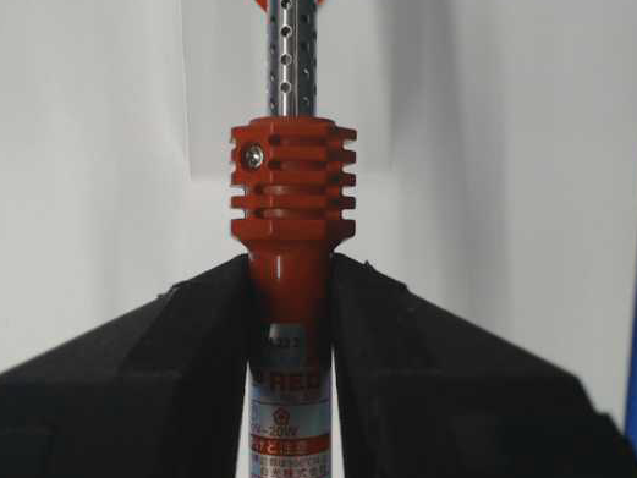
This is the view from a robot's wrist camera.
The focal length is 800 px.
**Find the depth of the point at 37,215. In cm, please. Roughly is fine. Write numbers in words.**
twenty-three centimetres

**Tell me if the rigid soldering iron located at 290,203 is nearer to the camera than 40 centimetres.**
yes

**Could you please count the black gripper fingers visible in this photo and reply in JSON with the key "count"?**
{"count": 2}

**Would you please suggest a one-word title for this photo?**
Grip

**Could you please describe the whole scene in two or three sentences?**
A red-handled tool with a ridged collar and a perforated metal shaft is held upright in the frame between two black gripper fingers. A label with printed text, including the word "RED", is on the lower part of its handle. The background is a pale, blurry surface, with a strip of blue at the right edge.

